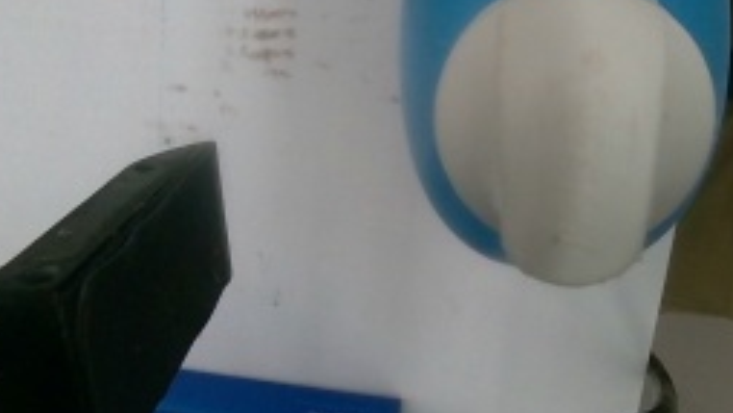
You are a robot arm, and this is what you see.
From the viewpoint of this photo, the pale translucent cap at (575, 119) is 7.4 centimeters away.
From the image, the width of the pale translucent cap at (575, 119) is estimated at 3.6 centimeters.
